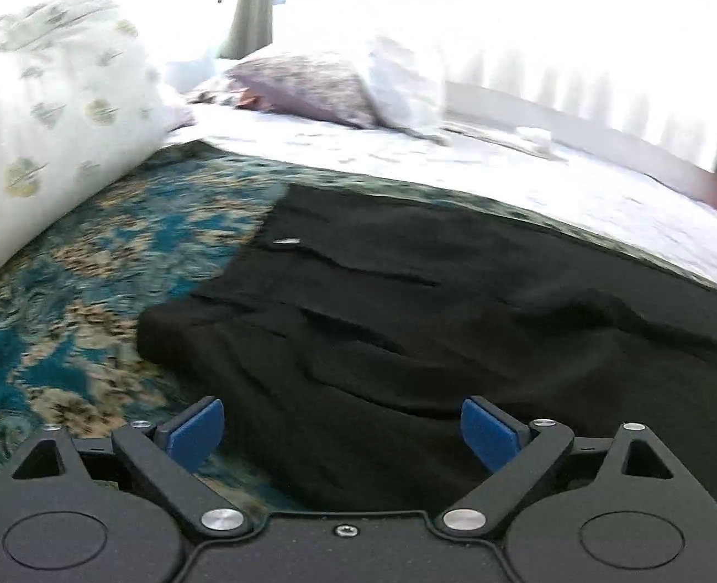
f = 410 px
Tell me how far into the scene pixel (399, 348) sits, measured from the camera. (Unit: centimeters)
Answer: 25.7 cm
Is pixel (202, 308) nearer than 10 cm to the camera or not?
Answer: Nope
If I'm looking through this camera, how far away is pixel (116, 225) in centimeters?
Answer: 37.9 cm
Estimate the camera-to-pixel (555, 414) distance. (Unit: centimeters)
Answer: 20.7 cm
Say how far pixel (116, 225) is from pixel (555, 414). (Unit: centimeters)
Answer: 42.7 cm
